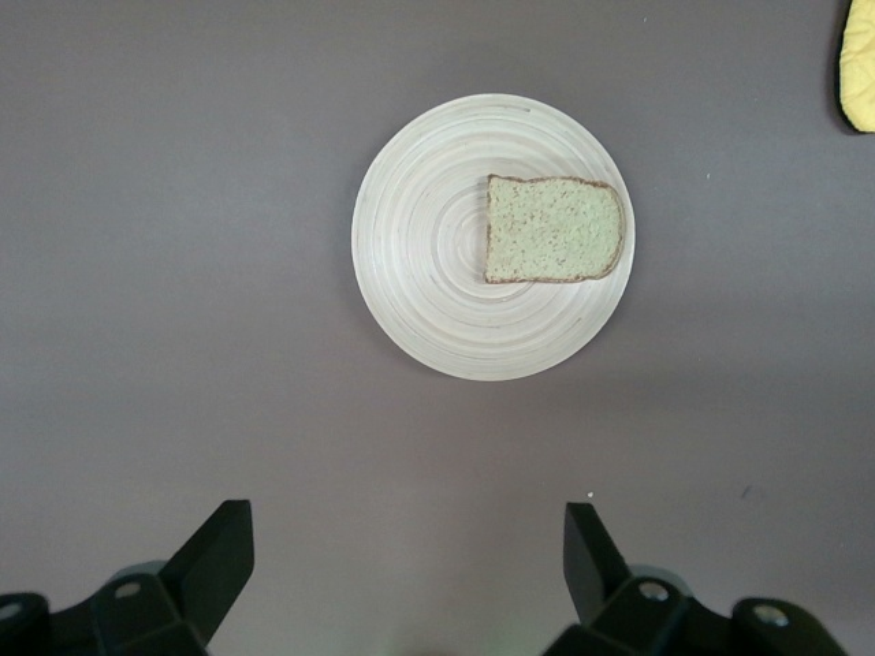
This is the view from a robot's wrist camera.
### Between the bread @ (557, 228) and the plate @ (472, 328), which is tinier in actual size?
bread

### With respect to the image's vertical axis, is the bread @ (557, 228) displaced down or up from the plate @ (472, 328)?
up

